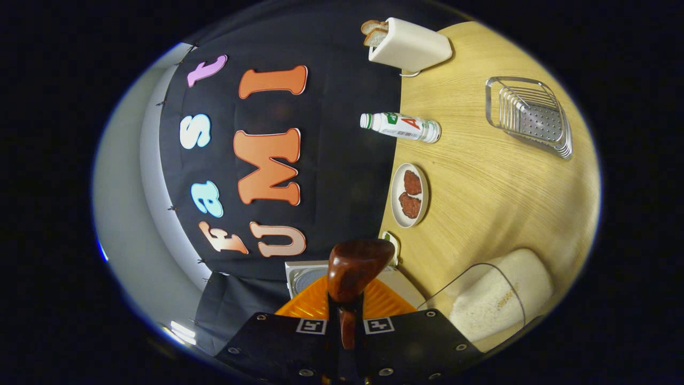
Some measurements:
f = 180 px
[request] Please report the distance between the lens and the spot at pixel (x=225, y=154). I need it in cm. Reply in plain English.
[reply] Close to 62.8 cm.
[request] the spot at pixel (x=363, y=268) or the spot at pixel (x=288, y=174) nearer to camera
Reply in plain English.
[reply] The spot at pixel (x=363, y=268) is closest.
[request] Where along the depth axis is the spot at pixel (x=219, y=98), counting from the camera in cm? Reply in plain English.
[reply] Somewhere near 49.7 cm.
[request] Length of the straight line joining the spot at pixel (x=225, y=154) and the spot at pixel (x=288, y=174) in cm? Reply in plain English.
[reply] roughly 33.2 cm
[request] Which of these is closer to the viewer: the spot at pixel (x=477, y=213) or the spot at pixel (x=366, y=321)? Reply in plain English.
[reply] The nearer one is the spot at pixel (x=366, y=321).
